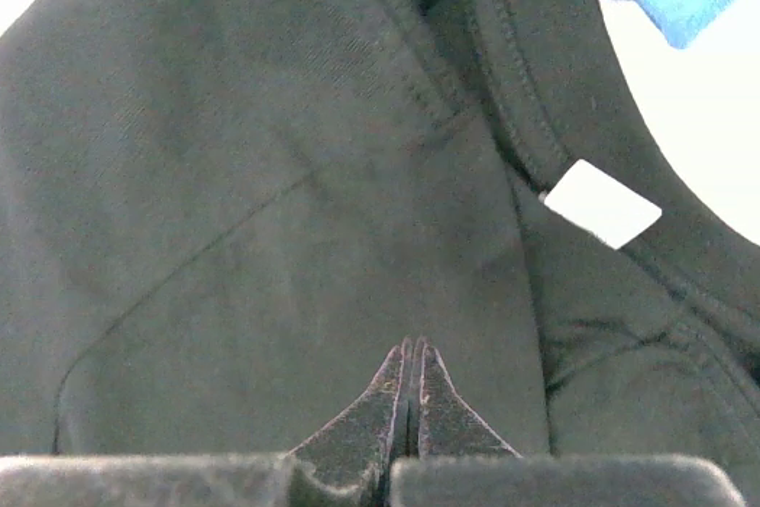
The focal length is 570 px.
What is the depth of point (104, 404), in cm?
22.2
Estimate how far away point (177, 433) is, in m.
0.220
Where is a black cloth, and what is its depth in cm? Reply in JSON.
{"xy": [264, 160], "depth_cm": 16.6}
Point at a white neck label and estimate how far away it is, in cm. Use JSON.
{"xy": [588, 197], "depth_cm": 14.5}
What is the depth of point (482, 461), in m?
0.034
